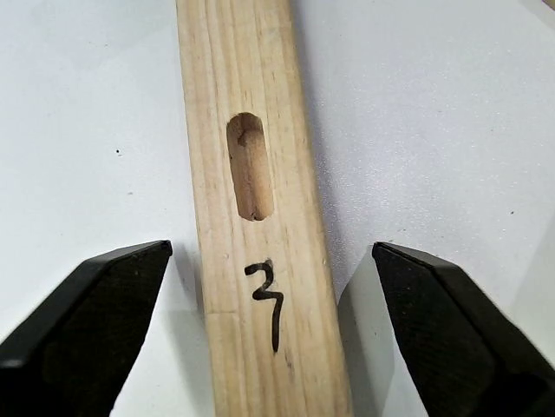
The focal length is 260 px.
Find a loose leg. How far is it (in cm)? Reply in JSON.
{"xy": [252, 78], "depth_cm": 8.8}
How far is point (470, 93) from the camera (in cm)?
11.1
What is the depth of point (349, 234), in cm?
10.5
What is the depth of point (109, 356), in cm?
6.6
